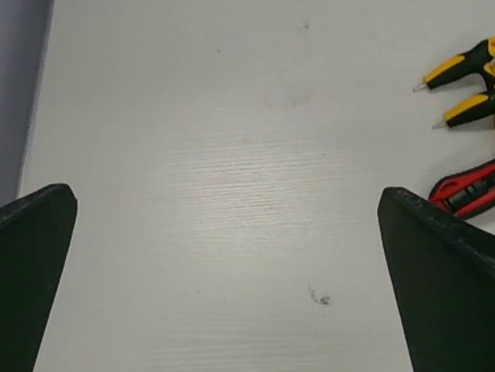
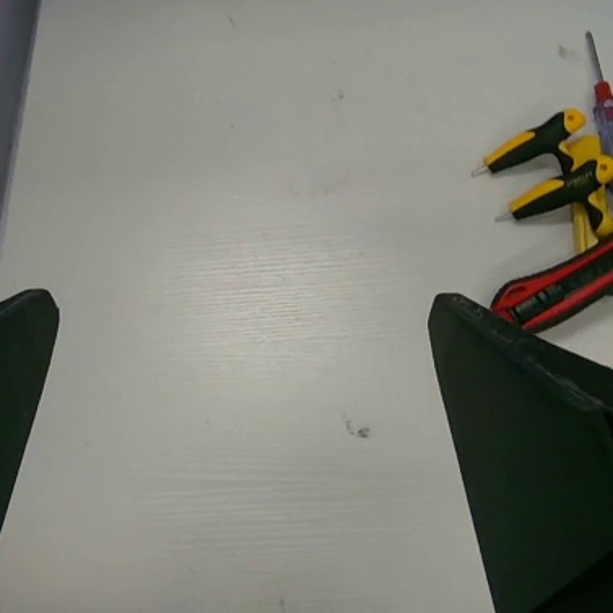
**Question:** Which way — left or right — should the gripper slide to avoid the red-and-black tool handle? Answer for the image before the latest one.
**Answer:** left

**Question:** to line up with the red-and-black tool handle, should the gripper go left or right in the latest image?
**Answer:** right

